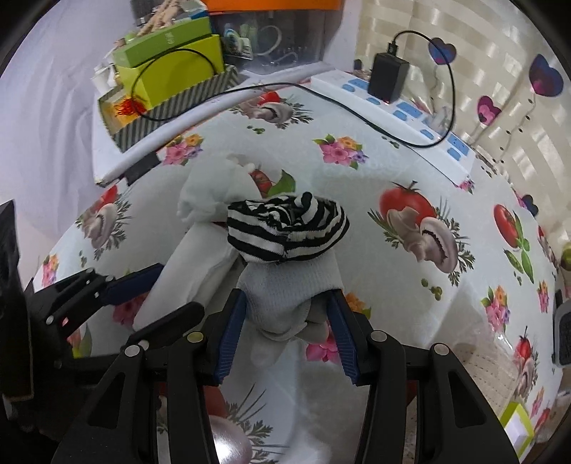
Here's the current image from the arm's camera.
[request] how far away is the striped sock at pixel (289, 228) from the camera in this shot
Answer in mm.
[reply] 105 millimetres
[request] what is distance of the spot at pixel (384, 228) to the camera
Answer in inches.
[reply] 7 inches
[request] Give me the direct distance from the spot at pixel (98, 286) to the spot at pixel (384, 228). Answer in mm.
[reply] 232 millimetres
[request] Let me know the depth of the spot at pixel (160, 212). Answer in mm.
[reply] 186 millimetres
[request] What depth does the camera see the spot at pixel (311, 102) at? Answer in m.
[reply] 0.26 metres
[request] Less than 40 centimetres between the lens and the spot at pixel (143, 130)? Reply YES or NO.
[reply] YES
